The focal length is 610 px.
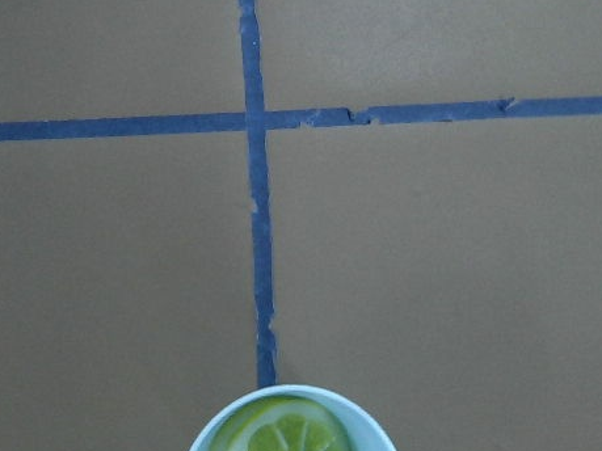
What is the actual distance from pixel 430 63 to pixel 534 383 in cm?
16.8

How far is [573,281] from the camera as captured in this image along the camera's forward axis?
307mm

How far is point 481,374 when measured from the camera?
295 mm

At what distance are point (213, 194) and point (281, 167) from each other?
0.121 ft

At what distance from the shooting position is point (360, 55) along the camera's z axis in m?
0.319

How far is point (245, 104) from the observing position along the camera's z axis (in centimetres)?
30.9

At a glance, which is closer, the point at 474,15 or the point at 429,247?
the point at 429,247

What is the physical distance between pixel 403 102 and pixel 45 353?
0.216 m

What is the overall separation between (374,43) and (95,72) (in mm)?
145

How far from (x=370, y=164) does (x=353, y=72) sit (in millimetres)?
50

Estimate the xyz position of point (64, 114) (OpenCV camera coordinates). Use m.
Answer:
(-0.119, -0.056, 0.300)

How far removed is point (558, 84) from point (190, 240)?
0.207 meters

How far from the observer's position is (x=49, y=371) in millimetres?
278

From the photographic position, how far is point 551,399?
296 mm

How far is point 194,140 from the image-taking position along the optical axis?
11.94 inches

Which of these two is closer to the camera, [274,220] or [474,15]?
[274,220]

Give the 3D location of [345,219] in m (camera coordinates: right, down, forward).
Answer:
(0.022, -0.003, 0.303)

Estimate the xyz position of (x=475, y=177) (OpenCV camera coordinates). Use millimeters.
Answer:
(88, -24, 312)

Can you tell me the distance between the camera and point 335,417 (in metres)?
0.269

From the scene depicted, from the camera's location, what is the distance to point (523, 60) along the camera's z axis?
0.325 m
